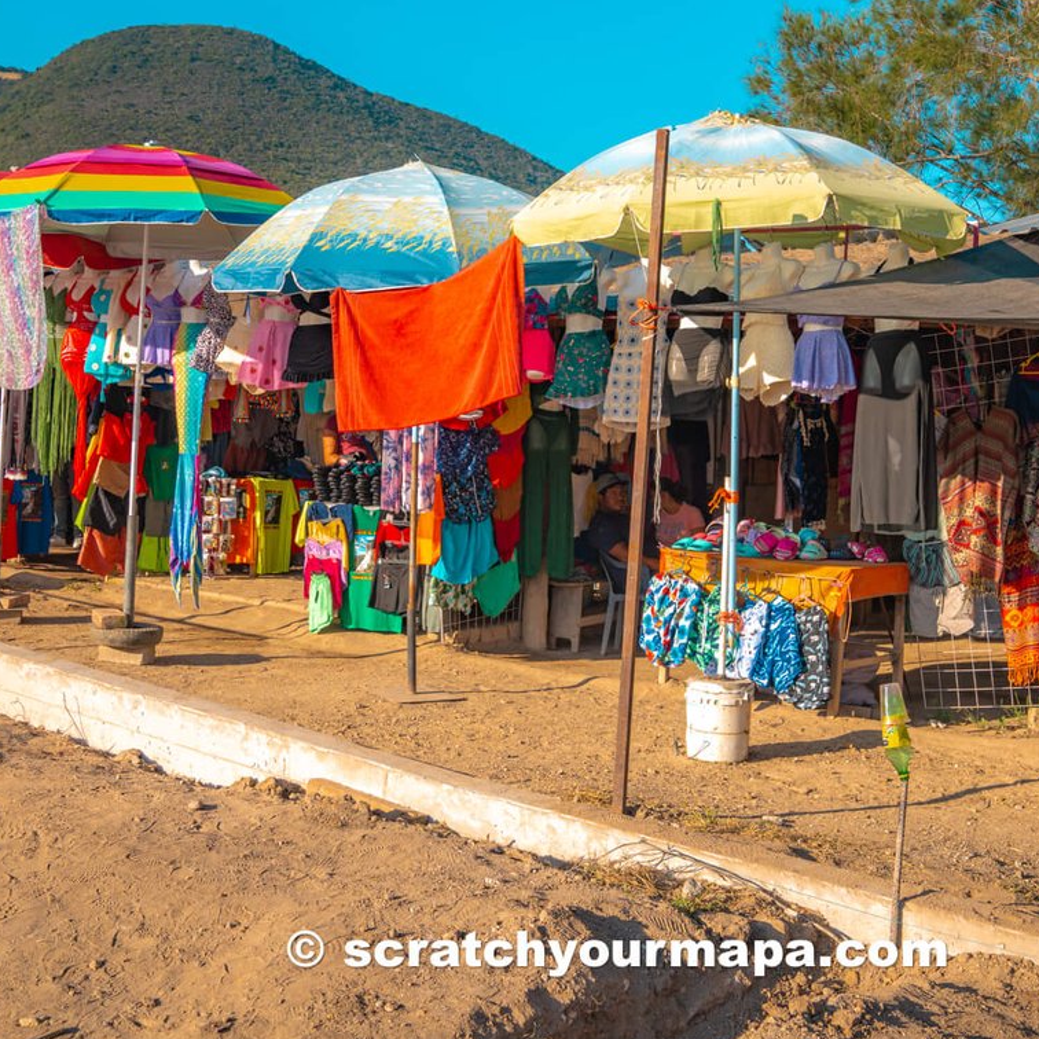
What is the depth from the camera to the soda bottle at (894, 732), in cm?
447.7
